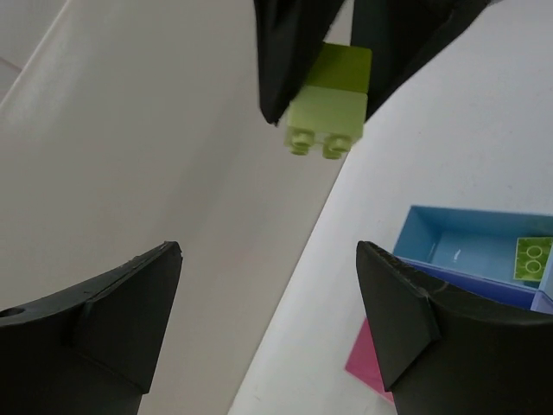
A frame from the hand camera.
The real width of the yellow-green lego at x=327, y=111 is roughly 0.030m.
